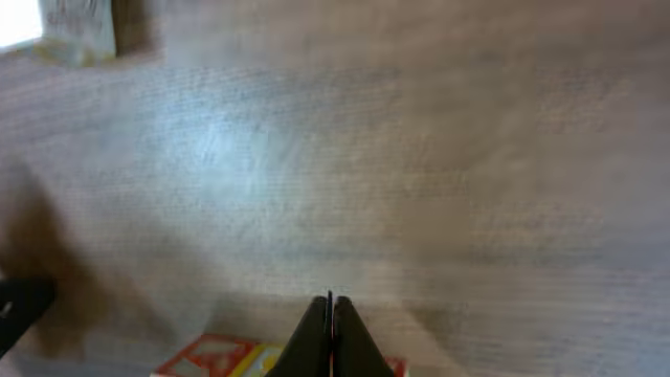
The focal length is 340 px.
### Tell me the distance from the viewpoint to the surface at (27, 153). [m] Roughly is fine. Format: JSON
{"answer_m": 0.17}

### Verify: the surface at (652, 350) has smaller depth from the camera than the red-and-yellow cube near (226, 359). Format: JSON
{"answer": true}

### I want to know how far the surface at (156, 53) is from the camera. [m] Roughly is fine. Format: JSON
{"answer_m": 0.14}

### What depth would a depth sensor at the camera report for the surface at (406, 193)? [m] Roughly is fine. Format: JSON
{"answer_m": 0.11}

### What depth would a depth sensor at the camera report for the surface at (221, 40)? [m] Roughly is fine. Format: JSON
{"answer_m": 0.13}

